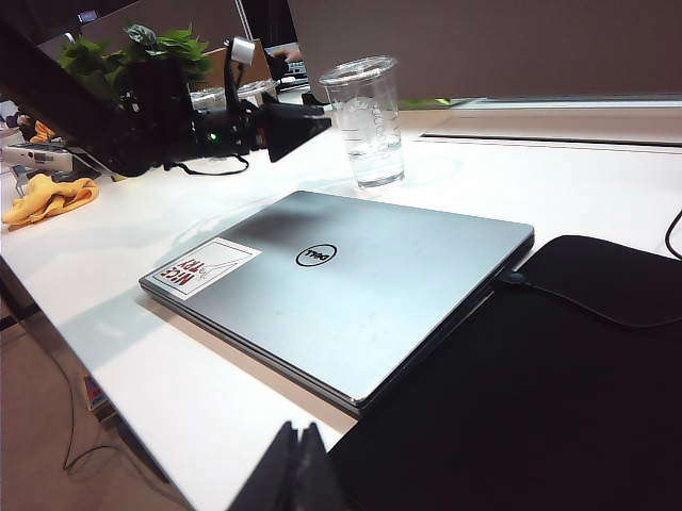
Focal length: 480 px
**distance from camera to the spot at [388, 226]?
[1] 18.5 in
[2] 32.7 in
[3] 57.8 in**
1

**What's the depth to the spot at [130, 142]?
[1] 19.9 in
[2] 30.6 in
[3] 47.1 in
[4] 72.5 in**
1

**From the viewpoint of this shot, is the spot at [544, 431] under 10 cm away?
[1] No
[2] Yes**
1

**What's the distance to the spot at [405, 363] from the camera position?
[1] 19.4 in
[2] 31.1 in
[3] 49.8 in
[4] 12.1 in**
4

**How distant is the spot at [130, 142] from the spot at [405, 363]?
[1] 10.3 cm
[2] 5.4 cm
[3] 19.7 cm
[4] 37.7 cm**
4

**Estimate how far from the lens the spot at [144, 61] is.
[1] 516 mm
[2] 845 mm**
1

